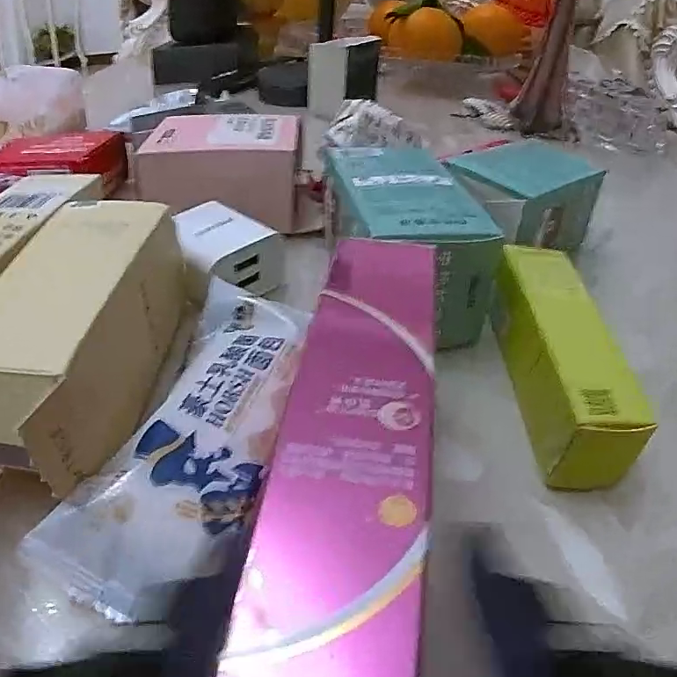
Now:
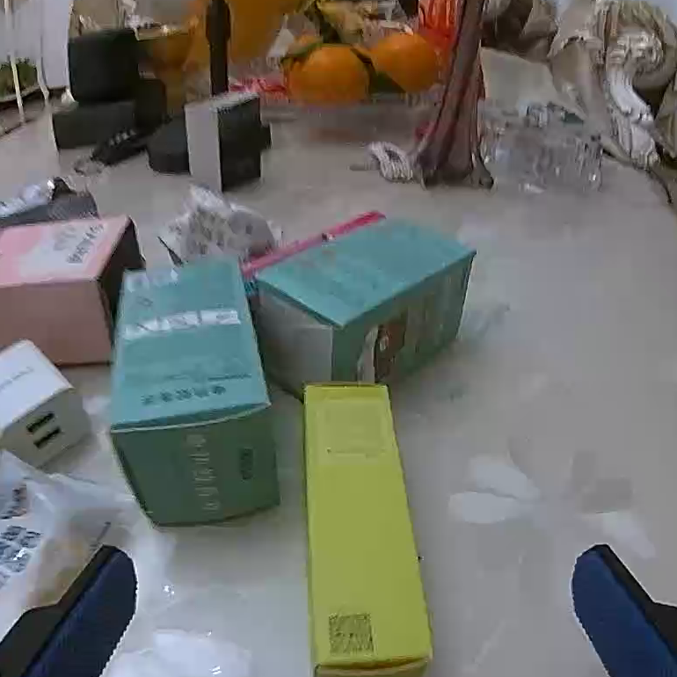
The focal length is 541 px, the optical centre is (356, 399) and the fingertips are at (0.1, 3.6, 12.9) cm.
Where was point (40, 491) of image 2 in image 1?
[269, 307]
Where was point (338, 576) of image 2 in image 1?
[577, 365]
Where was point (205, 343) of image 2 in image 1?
[432, 193]
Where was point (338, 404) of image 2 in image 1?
[533, 259]
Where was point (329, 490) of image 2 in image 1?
[548, 310]
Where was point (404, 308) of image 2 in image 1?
[565, 200]
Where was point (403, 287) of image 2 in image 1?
[564, 182]
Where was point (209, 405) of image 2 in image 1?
[456, 231]
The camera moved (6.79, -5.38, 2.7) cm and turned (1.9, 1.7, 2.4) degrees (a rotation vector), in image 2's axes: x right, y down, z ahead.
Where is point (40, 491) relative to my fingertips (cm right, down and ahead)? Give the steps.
Same point in image 1: (269, 307)
Lens distortion: too large to triangulate
Depth ≈ 15.6 cm
Right of the camera ≈ -10.5 cm
Down from the camera ≈ 3.0 cm
From the fingertips = (right, down, depth) - fingertips = (-10.5, 3.0, 15.6) - (0.1, 3.6, 12.9) = (-10.6, -0.6, 2.7) cm
Would the fingertips close on that exact spot? no
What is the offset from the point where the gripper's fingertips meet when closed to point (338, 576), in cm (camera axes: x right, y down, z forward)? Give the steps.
Same point in image 1: (577, 365)
Lens distortion: large, but it mostly cancels out here
Corrected for the turn = (577, 365) rotated by (-1.9, -1.7, -2.4) degrees = (557, 375)
Parallax in x = 557 - 338 = 219 px
Pixels from centre = 557 - 356 = 201 px
Depth = (focal length * move right - pixels from centre * move ahead) / parallax = (541 * 6.79 - 201 * 2.7) / 219 = (3673.39 - 542.7) / 219 = 3130.69 / 219 = 14.3 cm
Right of the camera ≈ -0.5 cm
Down from the camera ≈ 4.9 cm
From the fingertips = (right, down, depth) - fingertips = (-0.5, 4.9, 14.3) - (0.1, 3.6, 12.9) = (-0.6, 1.3, 1.4) cm
Would the fingertips close on that exact spot? maybe
